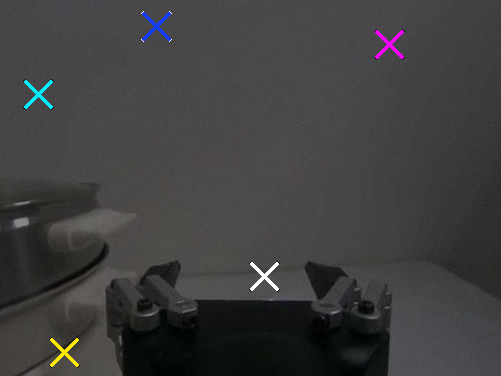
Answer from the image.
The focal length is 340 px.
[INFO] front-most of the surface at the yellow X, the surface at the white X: The surface at the yellow X
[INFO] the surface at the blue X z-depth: 60.3 cm
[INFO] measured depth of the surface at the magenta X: 62.7 cm
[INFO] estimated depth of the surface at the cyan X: 61.2 cm
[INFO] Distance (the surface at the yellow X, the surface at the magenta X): 67.6 cm
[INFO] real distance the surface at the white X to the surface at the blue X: 50.8 cm
